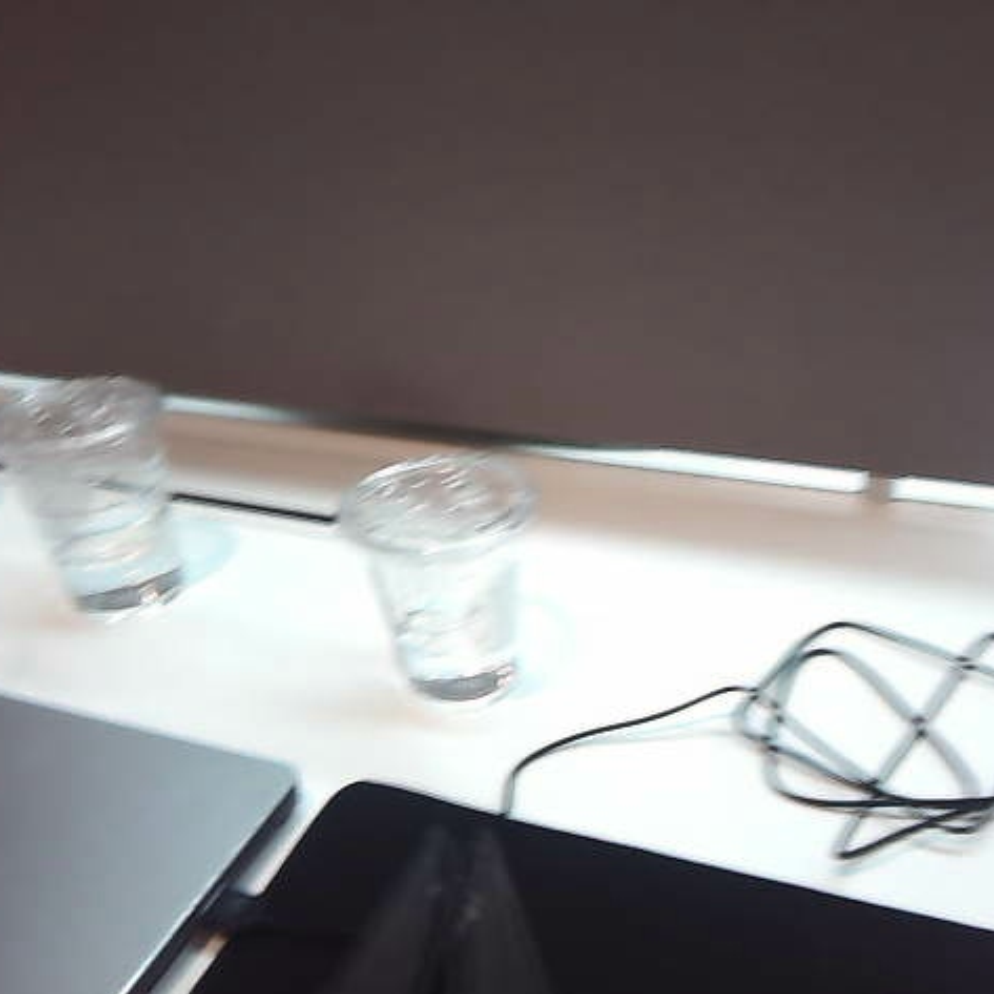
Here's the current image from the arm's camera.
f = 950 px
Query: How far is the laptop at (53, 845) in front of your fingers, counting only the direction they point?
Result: 19.4 centimeters
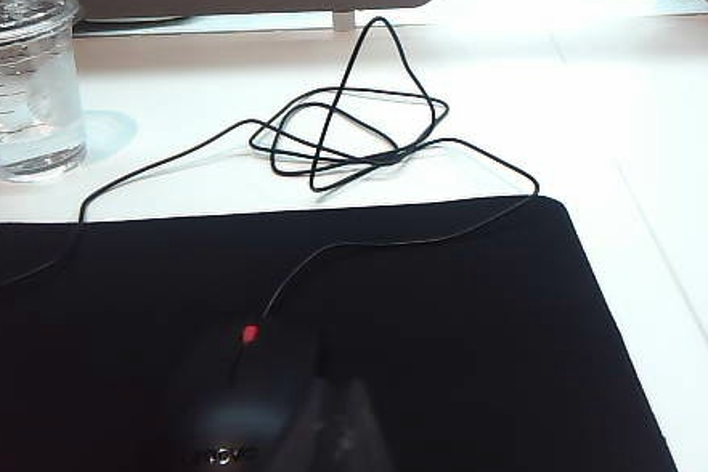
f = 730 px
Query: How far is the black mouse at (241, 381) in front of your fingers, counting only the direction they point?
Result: 12.3 centimeters
